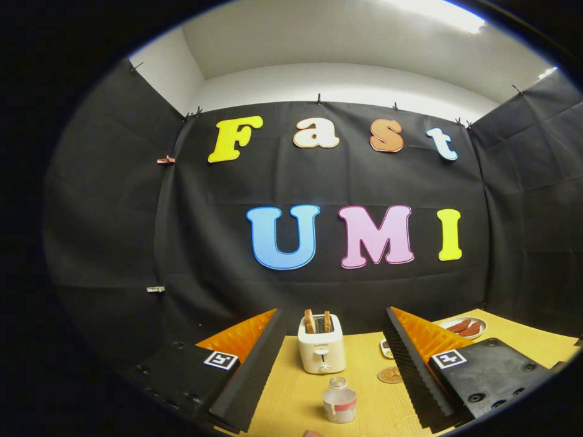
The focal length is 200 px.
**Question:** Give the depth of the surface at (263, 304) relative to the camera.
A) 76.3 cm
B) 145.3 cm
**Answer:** A

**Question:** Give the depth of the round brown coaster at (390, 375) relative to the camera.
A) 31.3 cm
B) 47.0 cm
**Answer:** A

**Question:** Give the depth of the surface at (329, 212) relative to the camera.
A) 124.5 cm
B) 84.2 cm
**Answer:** B

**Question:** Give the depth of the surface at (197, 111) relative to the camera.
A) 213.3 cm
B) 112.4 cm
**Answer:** B

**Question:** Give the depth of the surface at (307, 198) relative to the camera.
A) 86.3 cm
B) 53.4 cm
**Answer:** A

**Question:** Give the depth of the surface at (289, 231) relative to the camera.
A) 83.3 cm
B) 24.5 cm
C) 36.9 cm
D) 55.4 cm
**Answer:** A

